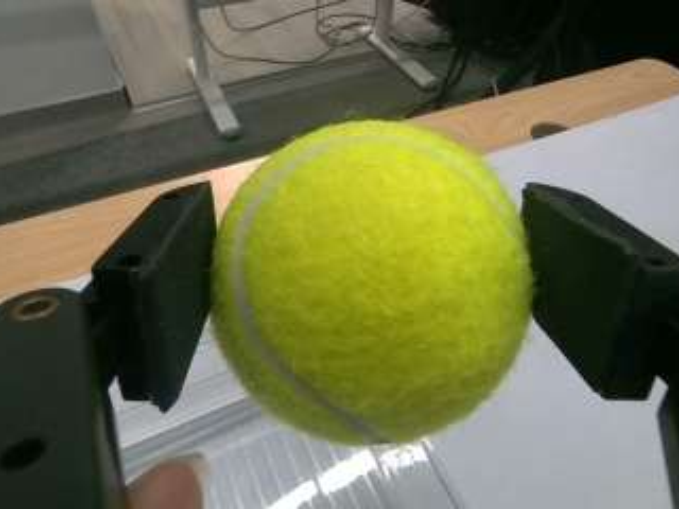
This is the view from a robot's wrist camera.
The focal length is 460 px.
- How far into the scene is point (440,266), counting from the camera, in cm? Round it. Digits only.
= 8
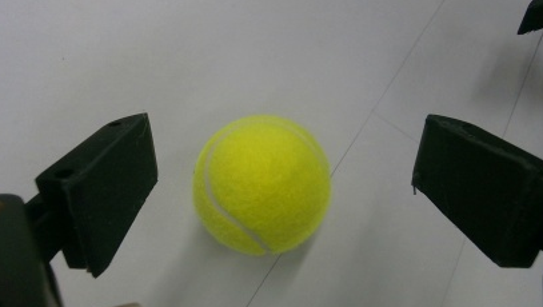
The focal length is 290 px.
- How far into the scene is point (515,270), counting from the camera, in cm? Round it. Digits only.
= 18
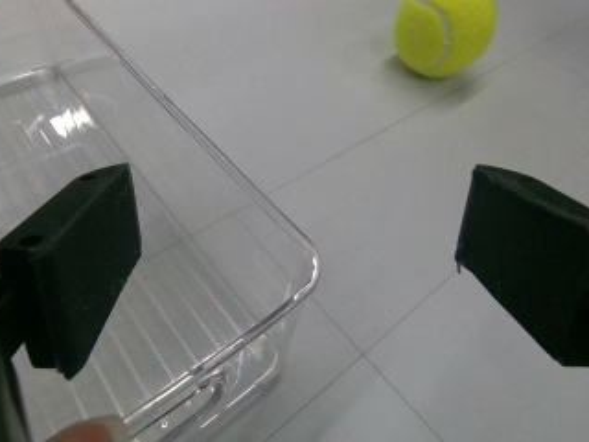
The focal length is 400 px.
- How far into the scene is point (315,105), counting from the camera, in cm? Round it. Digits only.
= 26
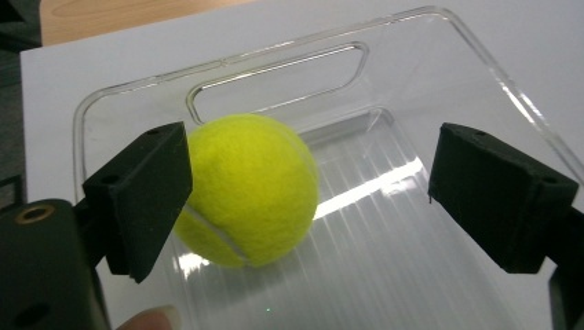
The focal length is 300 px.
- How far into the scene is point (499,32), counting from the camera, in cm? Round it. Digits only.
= 23
